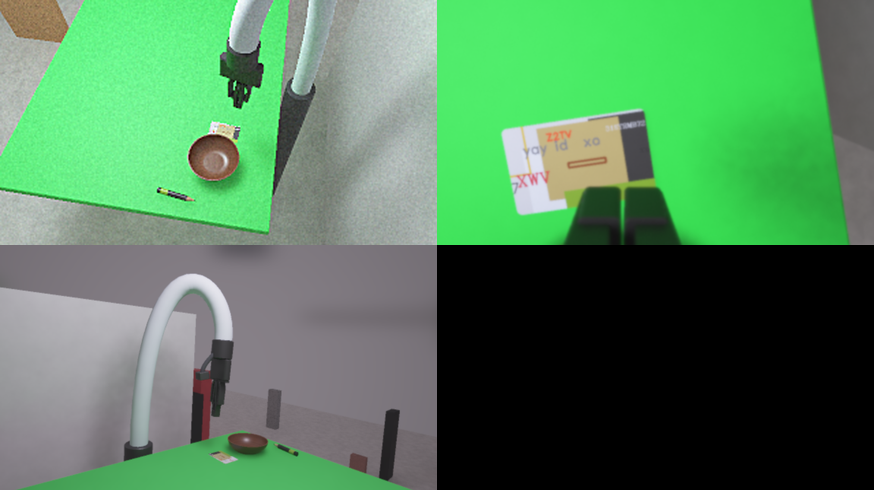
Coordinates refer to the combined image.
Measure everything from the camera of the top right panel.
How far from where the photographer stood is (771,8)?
0.24m

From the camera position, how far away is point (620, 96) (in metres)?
0.24

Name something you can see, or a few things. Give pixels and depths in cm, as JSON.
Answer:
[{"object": "card", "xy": [576, 159], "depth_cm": 24.7}]

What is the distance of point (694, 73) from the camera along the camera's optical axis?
9.58 inches

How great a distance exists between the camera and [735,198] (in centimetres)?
25.9

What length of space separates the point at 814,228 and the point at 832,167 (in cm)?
4.0

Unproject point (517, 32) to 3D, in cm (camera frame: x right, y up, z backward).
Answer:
(-7.9, 5.2, -23.2)

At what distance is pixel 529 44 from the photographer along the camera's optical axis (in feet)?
0.77

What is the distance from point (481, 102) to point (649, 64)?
0.10 m

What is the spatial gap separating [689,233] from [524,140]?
11.6 centimetres

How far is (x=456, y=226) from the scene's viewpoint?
0.823ft

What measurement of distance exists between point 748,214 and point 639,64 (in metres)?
0.11

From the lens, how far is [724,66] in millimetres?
244

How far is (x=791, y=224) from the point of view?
264 millimetres

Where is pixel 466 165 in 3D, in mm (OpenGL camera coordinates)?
(-114, -26, -244)
